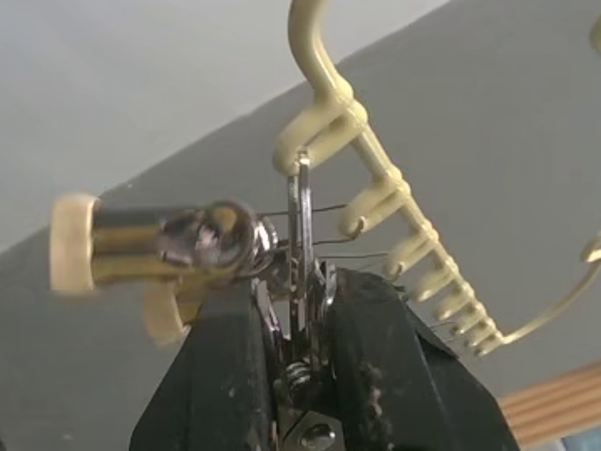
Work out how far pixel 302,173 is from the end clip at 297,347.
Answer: 3.0 cm
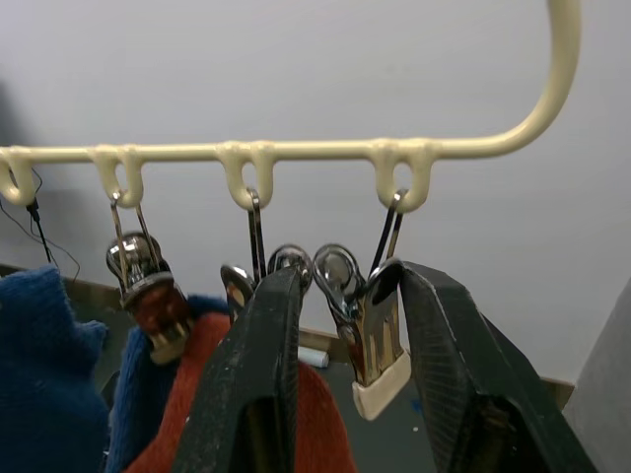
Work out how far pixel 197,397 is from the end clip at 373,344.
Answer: 6.2 cm
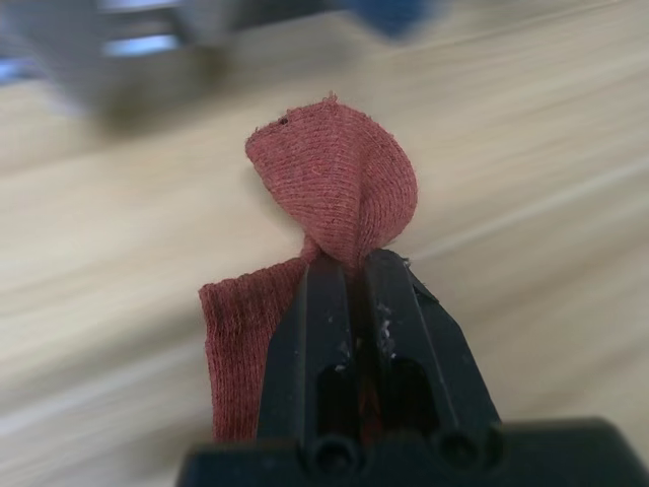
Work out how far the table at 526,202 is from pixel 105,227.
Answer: 13.7 cm
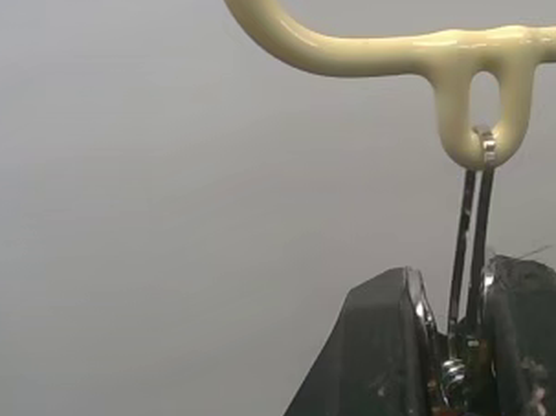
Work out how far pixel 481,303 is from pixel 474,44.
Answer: 3.5 cm
